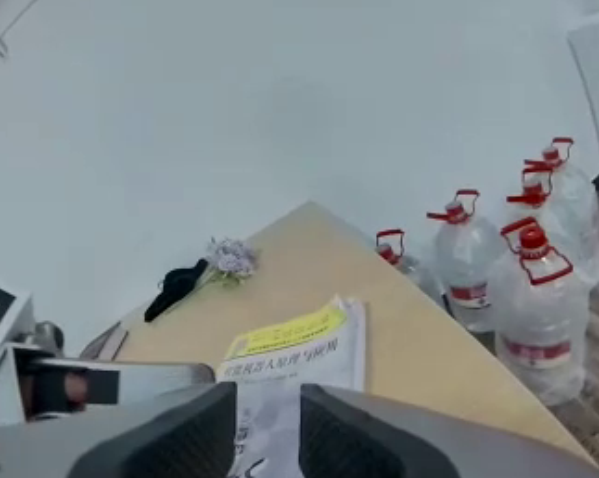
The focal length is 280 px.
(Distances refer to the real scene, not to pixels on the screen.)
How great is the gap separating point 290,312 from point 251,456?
0.721 feet

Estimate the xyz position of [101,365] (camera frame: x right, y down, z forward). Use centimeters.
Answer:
(-11.5, 7.4, 13.1)

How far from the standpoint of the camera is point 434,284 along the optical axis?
99.8cm

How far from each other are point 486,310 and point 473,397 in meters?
0.904

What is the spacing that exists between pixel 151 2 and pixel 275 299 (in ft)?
3.744

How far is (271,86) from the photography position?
35.91 inches

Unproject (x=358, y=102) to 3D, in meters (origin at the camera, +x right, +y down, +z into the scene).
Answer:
(0.218, -0.491, 0.959)

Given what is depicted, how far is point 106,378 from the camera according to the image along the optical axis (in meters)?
0.130

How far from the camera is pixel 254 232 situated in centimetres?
102.6

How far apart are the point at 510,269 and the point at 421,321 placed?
1.901 feet

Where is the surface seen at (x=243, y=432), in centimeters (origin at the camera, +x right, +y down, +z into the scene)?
(-4.6, 16.9, 21.1)

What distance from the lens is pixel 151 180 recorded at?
0.934 metres

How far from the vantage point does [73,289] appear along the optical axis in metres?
0.987

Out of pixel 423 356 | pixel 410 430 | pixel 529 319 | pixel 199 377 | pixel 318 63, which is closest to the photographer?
pixel 410 430

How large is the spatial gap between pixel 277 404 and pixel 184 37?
3.687 ft

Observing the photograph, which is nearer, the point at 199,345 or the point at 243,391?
the point at 243,391

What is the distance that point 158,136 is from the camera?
90.1 cm

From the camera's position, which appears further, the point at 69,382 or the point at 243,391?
the point at 243,391

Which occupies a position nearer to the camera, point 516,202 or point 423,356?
point 423,356

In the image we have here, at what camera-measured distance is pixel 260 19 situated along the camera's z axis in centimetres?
85.0

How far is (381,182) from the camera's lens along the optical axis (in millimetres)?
1034

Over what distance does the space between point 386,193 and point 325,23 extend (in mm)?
666

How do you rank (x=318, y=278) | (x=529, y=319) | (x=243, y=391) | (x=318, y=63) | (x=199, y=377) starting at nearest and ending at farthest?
(x=199, y=377) → (x=243, y=391) → (x=318, y=278) → (x=529, y=319) → (x=318, y=63)
